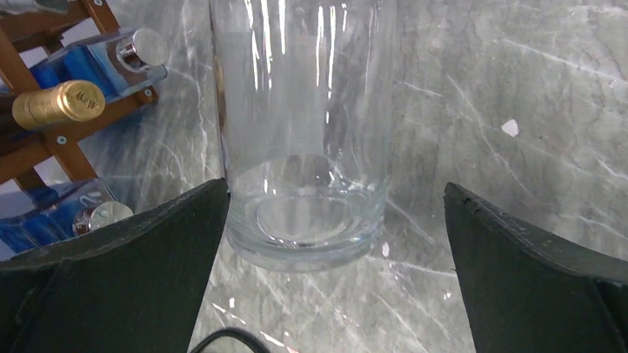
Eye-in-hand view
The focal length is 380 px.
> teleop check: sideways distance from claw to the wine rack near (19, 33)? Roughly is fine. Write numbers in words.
Left: thirty-one centimetres.
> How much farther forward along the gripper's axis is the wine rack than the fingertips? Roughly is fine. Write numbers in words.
Twenty-two centimetres.
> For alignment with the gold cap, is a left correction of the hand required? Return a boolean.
True
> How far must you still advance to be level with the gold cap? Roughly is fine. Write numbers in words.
Ten centimetres.
